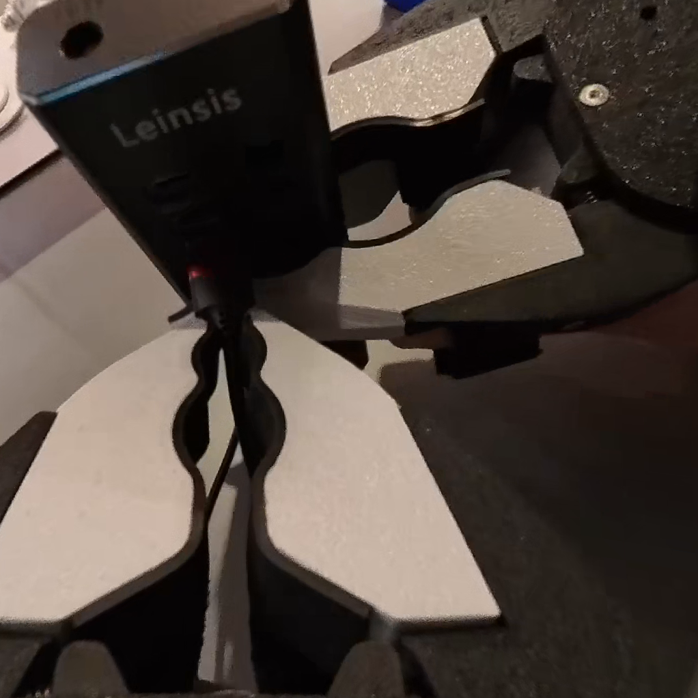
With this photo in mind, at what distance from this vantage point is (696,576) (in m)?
0.234

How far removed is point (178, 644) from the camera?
0.668 ft

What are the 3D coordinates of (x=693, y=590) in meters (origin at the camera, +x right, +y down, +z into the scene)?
(0.121, 0.090, 0.232)

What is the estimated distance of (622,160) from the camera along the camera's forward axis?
136mm

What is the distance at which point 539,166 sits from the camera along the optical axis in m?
0.167

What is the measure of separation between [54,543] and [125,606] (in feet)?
0.043

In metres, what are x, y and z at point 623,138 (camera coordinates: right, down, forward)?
(0.057, -0.045, 0.137)

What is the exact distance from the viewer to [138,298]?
0.924ft

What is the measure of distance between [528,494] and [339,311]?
0.481ft

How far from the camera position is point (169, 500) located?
7.3 cm

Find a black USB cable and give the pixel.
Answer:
[222,322]

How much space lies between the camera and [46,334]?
268mm

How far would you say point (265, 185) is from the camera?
0.118 m

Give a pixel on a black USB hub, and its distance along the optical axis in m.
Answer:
(198, 130), 0.100 m
